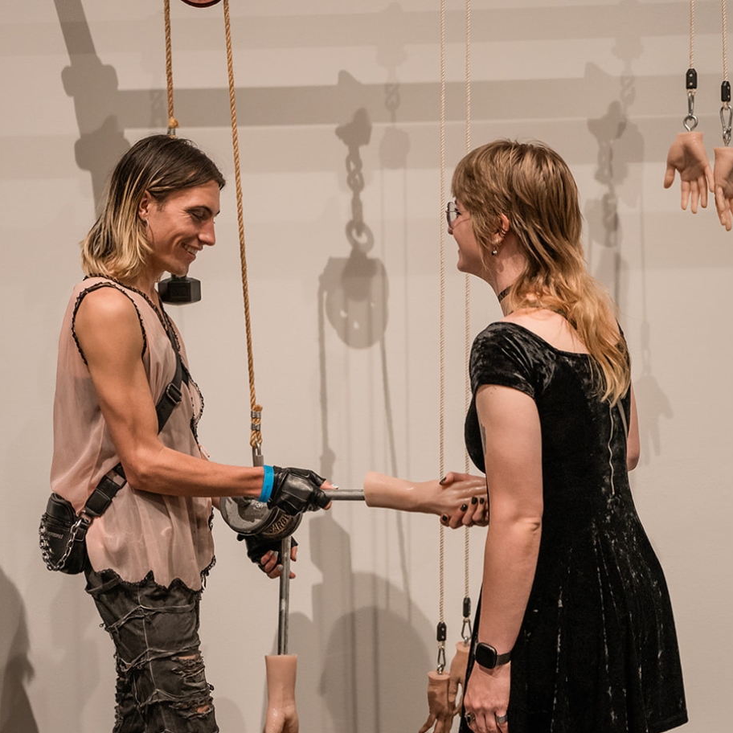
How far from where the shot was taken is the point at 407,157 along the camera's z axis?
293cm

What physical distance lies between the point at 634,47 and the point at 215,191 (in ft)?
4.64

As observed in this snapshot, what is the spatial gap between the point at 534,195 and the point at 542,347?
29cm

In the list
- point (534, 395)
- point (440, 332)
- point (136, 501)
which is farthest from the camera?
point (440, 332)

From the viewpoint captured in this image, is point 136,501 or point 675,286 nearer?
point 136,501

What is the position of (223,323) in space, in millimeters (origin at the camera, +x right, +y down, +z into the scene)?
(-422, -126, 2964)

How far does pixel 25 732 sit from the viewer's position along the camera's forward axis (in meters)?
3.03

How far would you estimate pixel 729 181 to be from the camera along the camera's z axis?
251 centimetres

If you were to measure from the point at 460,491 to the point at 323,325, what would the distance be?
106 centimetres

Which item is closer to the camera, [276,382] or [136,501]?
[136,501]

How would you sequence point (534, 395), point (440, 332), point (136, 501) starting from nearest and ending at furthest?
1. point (534, 395)
2. point (136, 501)
3. point (440, 332)

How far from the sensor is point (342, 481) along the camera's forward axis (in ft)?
9.75

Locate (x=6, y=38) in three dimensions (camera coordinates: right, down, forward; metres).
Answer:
(-1.06, -0.97, 2.97)

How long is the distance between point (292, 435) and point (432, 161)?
897 millimetres

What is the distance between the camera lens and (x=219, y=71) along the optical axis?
295cm

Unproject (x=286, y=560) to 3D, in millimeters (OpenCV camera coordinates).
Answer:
(-182, 441, 2289)

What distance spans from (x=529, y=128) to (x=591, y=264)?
0.43m

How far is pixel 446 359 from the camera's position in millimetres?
2954

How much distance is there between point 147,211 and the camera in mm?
2108

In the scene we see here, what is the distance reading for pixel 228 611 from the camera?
9.85 feet

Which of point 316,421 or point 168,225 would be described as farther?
point 316,421

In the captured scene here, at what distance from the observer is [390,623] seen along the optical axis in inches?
118

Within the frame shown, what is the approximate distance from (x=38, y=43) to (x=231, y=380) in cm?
114
